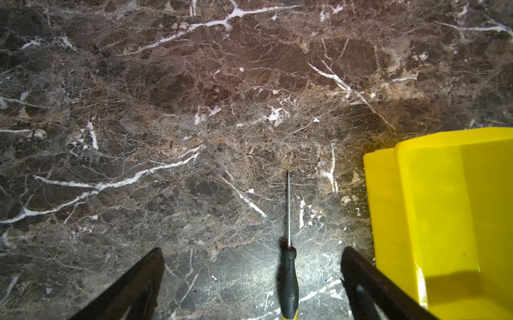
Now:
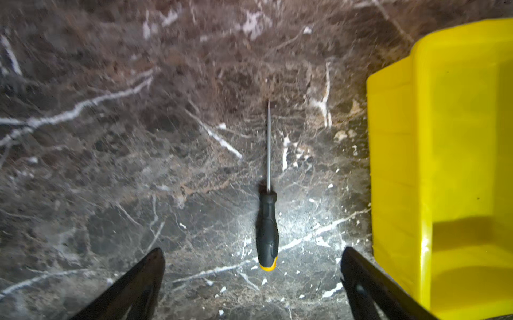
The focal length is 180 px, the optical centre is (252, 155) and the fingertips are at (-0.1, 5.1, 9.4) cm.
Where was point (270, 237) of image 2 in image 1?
[291, 290]
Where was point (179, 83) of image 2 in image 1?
[219, 157]
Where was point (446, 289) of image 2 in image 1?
out of view
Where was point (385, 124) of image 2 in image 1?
[381, 193]
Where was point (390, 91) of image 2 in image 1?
[381, 171]
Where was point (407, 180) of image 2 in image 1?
[401, 243]
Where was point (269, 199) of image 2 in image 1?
[291, 255]
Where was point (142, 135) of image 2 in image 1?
[186, 198]
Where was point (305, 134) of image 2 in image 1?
[317, 198]
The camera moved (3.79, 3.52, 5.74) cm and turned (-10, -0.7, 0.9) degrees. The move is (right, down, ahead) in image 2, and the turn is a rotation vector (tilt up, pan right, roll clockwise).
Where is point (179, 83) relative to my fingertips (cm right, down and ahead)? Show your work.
In image 1: (219, 157)
Lens distortion: small, but non-square pixels can throw off triangulation
Depth: about 20.9 cm
Right of the camera: about -8.4 cm
Down from the camera: about -7.8 cm
From the fingertips = (right, down, depth) - fingertips = (-8.4, -7.8, 20.9) - (-0.1, 5.1, 9.4) = (-8.3, -12.9, 11.5) cm
Would closing now pinch that exact spot? no
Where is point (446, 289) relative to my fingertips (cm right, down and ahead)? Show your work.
In image 1: out of view, so can't triangulate
Depth: about 17.7 cm
Right of the camera: about 19.1 cm
Down from the camera: about 12.4 cm
From the fingertips = (right, down, depth) - fingertips = (19.1, 12.4, 17.7) - (-0.1, 5.1, 9.4) = (19.2, 7.3, 8.3) cm
Would closing now pinch that exact spot? no
